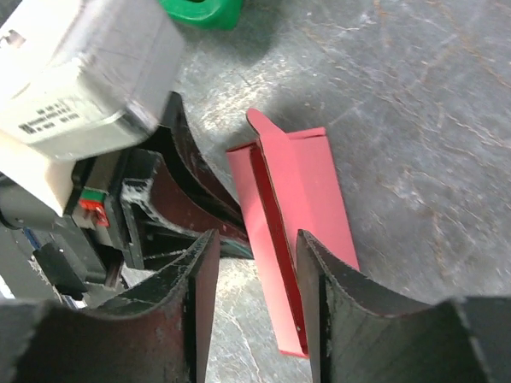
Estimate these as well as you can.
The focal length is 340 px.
[INFO] side shift to align with the green crate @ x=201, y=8: 3.1 centimeters to the left
[INFO] the green crate offset from fingertips along pointing direction: 12.4 centimeters
